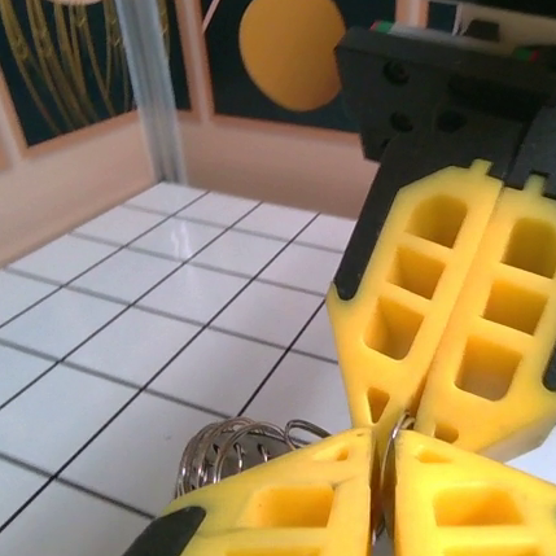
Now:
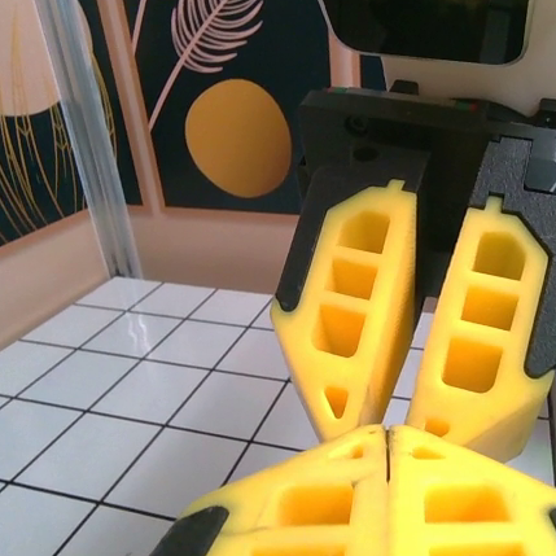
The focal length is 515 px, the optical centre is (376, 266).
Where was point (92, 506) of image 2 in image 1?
[134, 392]
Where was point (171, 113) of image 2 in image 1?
[226, 14]
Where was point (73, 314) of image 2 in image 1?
[120, 214]
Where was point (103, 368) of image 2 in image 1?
[148, 267]
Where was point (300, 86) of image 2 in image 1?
out of view
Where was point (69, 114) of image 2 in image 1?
[123, 8]
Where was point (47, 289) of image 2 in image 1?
[96, 187]
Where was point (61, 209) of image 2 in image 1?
[112, 107]
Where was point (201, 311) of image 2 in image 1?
[245, 222]
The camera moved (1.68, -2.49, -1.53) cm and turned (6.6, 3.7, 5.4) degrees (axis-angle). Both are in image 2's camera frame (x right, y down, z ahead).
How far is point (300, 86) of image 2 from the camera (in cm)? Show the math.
Same point in image 1: out of view, so can't triangulate
Depth ≈ 72.6 cm
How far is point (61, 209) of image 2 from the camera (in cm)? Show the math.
Same point in image 1: (112, 107)
Lens distortion: small
Corrected for the turn = (112, 107) rotated by (-6.6, -3.7, -5.4) degrees = (65, 192)
Disparity in y = 192 - 209 = -17 px
Pixels from centre = 192 - 266 = -74 px
Depth = (focal length × move down - pixels from centre × move ahead) / disparity = (515 × (-2.49) - (-74) × (-1.53)) / (-17) = (-1282.35 - 113.22) / (-17) = -1395.57 / (-17) = 82.1 cm
